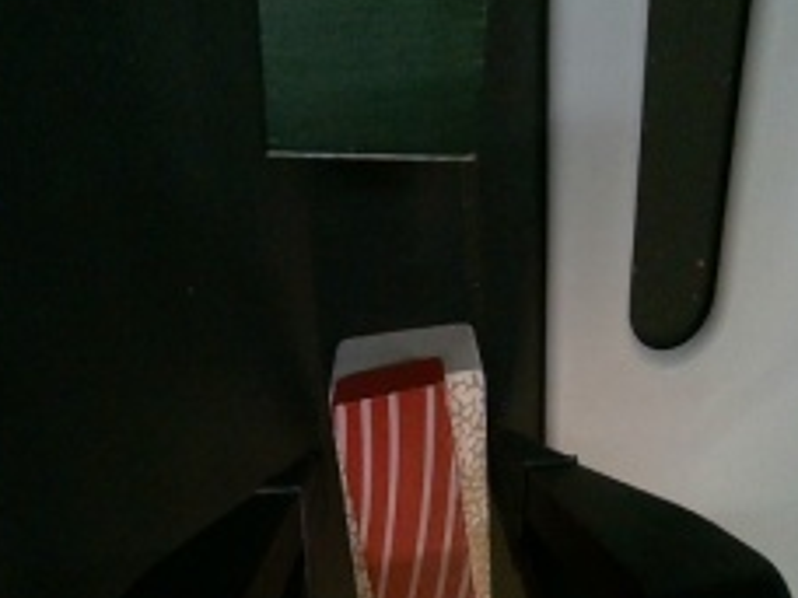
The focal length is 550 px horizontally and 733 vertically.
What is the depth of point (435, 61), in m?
0.094
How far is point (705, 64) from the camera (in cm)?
11.5
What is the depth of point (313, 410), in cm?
14.8
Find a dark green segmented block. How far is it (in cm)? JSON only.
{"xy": [355, 64], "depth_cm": 9.5}
